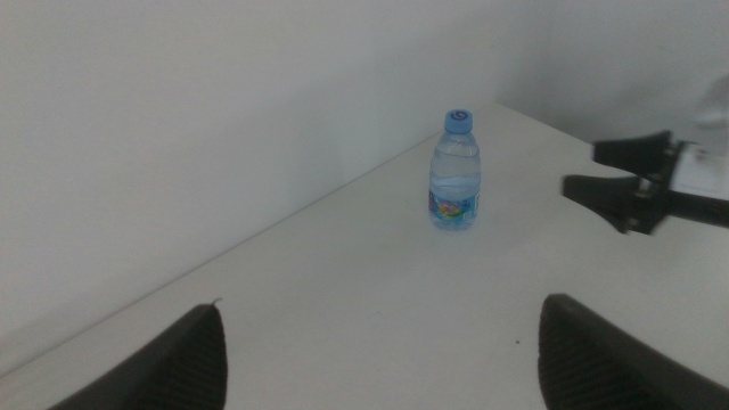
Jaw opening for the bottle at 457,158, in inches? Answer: ~2.4 inches
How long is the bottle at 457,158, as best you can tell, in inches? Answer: ~6.3 inches
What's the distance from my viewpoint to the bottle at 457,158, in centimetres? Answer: ~62.1 centimetres
